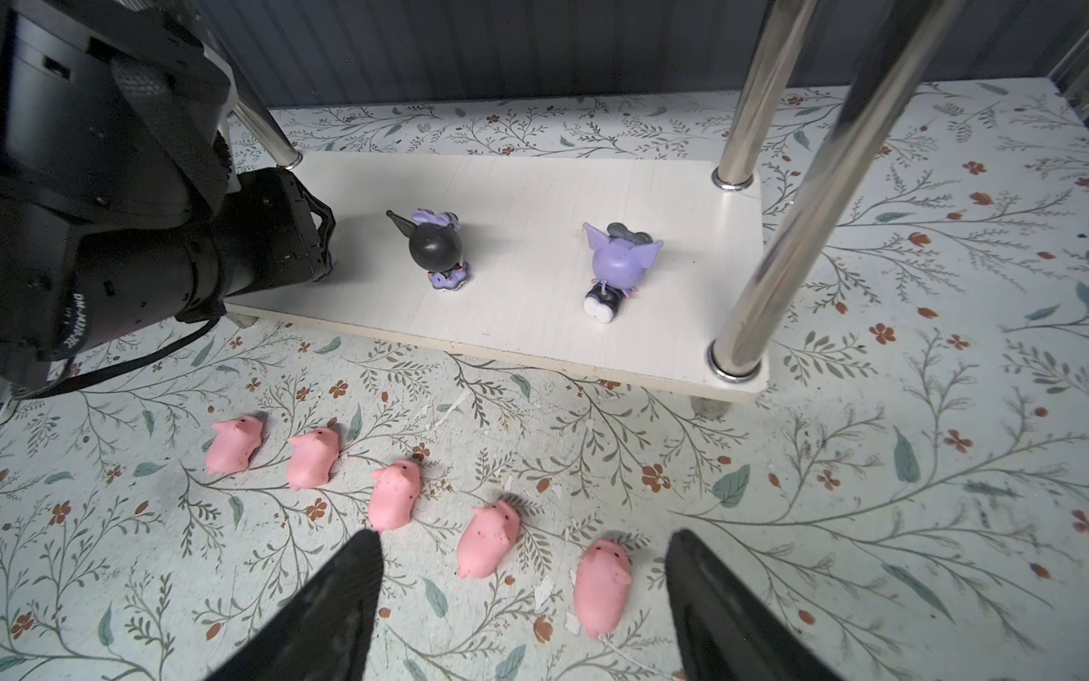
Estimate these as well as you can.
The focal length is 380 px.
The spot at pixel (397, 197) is 0.06 m above the tabletop.
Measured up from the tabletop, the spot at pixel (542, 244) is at 0.06 m.
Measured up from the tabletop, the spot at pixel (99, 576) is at 0.00 m.
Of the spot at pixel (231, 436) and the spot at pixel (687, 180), the spot at pixel (231, 436) is lower.
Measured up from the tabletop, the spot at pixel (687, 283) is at 0.07 m.
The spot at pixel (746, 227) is 0.06 m above the tabletop.
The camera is 0.29 m above the tabletop.
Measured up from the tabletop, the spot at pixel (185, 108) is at 0.23 m.
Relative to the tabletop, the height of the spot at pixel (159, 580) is 0.00 m.
